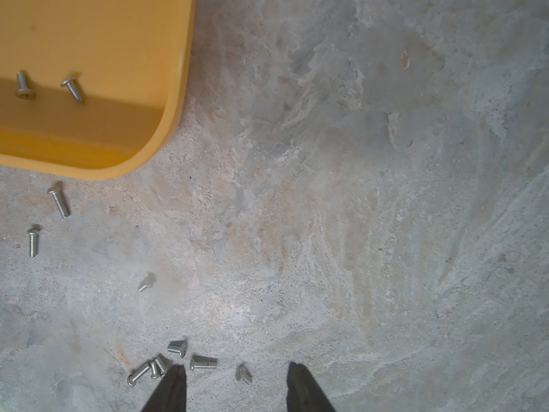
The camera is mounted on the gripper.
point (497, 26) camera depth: 225 mm
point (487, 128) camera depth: 236 mm
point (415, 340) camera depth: 259 mm
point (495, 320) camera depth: 264 mm
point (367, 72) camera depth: 219 mm
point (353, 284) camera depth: 244 mm
